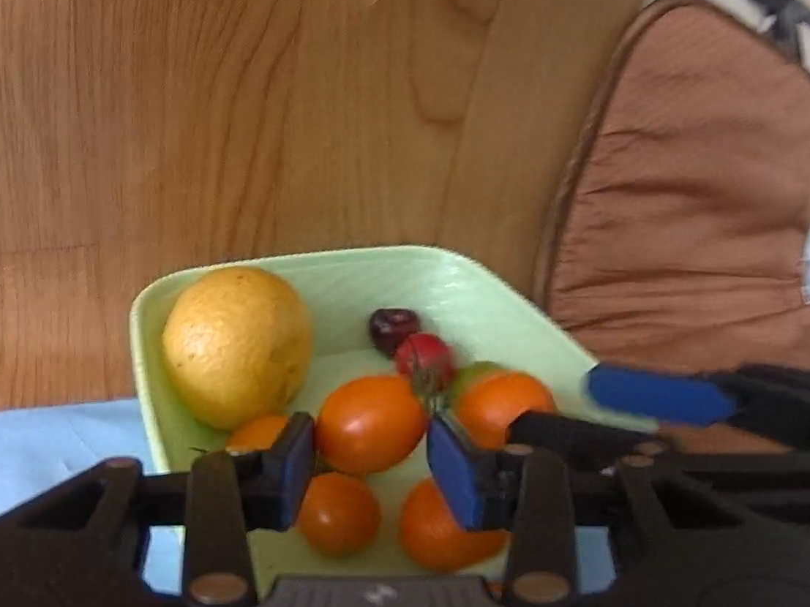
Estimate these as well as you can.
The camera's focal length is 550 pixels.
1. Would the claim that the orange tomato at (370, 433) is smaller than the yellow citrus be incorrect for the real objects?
no
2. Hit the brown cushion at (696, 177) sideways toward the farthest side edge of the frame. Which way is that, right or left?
left
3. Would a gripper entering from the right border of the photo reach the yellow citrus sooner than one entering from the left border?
no
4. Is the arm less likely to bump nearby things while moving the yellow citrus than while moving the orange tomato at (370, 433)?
no
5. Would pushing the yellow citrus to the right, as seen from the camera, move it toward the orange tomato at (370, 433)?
yes
